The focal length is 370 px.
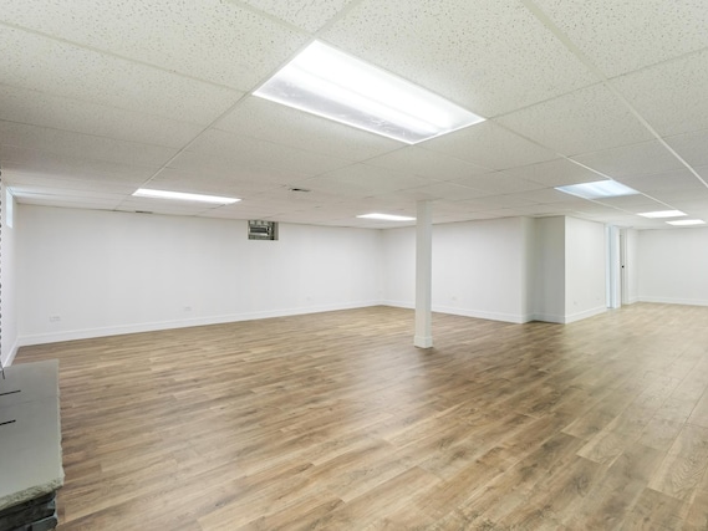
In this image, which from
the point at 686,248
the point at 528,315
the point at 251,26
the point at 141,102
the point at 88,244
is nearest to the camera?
the point at 251,26

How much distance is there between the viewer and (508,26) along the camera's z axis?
1.38 m

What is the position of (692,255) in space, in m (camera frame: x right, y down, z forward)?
(9.70, -0.28, 10.47)

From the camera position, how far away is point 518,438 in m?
2.81

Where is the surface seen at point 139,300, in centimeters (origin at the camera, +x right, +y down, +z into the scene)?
(-405, 66, 723)

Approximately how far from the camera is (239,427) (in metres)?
3.09

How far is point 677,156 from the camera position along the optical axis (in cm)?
298

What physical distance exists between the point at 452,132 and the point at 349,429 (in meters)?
2.38

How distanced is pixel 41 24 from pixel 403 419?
127 inches

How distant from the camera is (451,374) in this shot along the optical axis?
4.39 m

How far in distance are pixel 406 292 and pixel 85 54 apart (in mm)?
9379

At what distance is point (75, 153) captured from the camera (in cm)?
306

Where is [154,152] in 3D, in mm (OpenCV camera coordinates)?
(-1584, -901, 3034)

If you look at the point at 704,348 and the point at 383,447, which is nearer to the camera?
the point at 383,447

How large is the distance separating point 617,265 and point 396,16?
11.6 m

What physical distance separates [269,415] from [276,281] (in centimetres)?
592

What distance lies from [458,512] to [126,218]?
24.0ft

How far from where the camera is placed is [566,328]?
7145mm

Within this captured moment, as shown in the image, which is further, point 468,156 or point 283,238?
point 283,238

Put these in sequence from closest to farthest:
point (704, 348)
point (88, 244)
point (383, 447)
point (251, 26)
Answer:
point (251, 26), point (383, 447), point (704, 348), point (88, 244)

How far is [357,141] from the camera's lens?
272 cm

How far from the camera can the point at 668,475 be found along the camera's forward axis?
7.57 feet

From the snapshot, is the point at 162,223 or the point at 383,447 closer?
the point at 383,447
